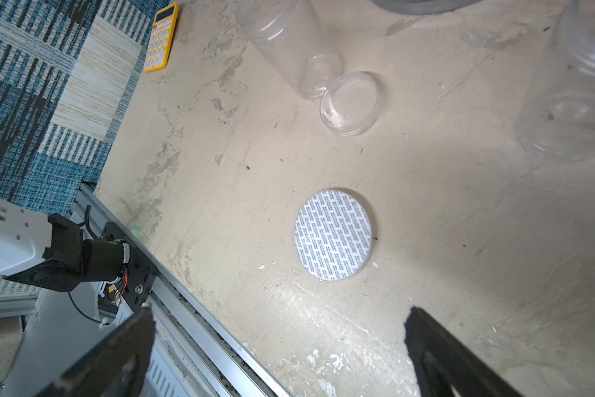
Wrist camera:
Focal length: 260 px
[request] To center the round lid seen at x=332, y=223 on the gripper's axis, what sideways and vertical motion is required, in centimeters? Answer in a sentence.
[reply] To line the gripper up with the round lid seen at x=332, y=223 in its own frame, it should move 5.0 cm to the right and 6.7 cm down.
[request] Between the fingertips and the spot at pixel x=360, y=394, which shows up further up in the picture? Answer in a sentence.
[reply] The fingertips are further up in the picture.
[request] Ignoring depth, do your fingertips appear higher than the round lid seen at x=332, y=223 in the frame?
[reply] No.
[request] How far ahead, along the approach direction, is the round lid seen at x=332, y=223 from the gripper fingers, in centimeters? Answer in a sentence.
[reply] Measured along the approach axis, the fingertips are short of the round lid seen at x=332, y=223 by 15.4 cm.
